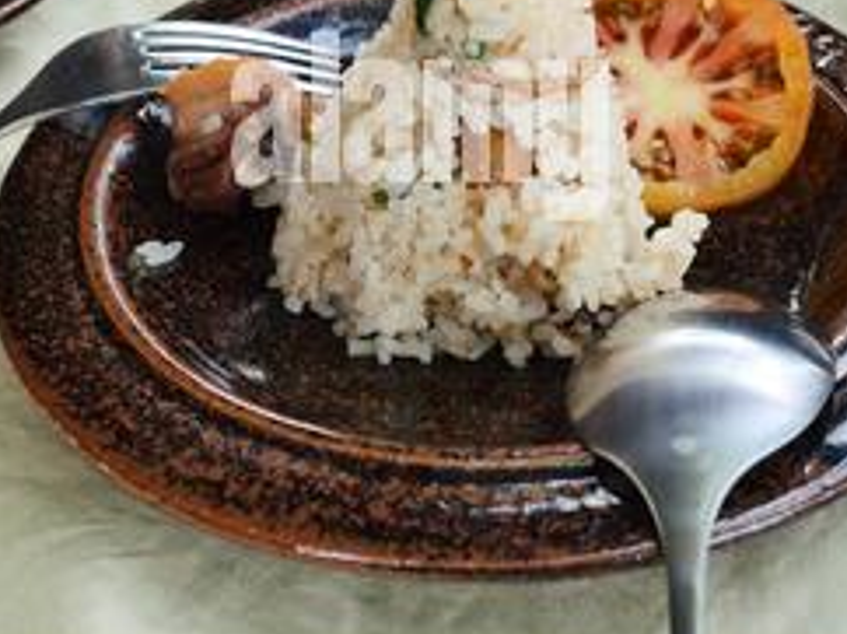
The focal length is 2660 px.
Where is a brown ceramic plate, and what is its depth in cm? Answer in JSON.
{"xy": [467, 425], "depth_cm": 61.1}
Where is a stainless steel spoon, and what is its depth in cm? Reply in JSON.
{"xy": [698, 415], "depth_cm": 57.7}
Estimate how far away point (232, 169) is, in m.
0.662
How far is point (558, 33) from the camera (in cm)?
64.9
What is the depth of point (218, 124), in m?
0.659
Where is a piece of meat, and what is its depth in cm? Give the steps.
Pixel: (215, 127)
Endpoints: (187, 204), (239, 61)
Apparent size = √((239 - 187)² + (204 - 61)²) = 152 px
True size ≈ 3.8 cm
Distance from the camera = focal length × true size / apparent size = 2660 × 3.8 / 152 = 66.5 cm
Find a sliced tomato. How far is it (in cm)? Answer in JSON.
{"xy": [705, 82], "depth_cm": 69.7}
